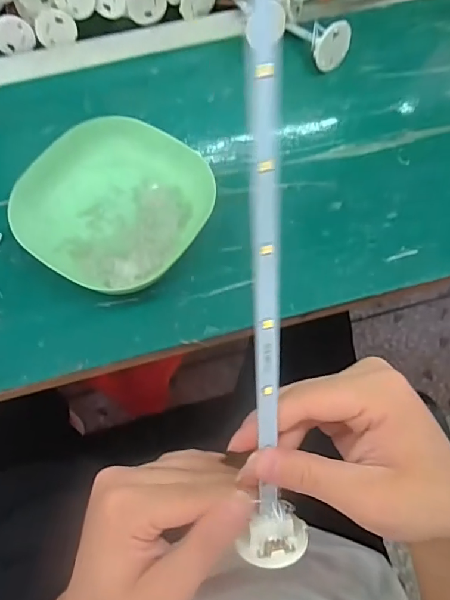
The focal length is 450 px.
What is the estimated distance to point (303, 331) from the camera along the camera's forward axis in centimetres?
76.0

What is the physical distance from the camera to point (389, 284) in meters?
0.356

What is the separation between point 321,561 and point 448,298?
103.1 cm

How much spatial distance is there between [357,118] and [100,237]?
0.828 ft

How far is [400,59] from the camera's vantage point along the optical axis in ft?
1.485

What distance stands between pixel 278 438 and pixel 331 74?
36.4cm

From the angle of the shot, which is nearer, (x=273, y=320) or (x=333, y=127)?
(x=273, y=320)

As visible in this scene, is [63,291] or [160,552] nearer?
[160,552]

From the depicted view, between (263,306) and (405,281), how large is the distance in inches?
7.81

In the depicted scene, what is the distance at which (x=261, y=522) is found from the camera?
23.1 centimetres

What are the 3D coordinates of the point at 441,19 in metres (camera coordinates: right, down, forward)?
(0.211, -0.274, 0.474)

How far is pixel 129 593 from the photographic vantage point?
0.655 ft

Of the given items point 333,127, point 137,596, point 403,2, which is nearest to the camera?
point 137,596

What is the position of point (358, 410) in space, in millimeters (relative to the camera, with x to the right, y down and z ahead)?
(61, 51, 210)

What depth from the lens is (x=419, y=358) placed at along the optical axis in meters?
1.126

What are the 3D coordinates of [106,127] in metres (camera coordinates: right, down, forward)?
(-0.098, -0.139, 0.373)

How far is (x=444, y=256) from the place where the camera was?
1.191 ft

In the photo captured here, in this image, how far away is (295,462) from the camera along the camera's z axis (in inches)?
8.41

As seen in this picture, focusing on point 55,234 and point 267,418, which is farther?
point 55,234

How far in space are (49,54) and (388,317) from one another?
3.191ft

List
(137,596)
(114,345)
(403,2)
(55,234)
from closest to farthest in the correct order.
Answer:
(137,596)
(114,345)
(55,234)
(403,2)

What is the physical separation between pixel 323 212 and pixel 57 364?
24.1cm

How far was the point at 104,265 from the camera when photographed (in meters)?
0.348
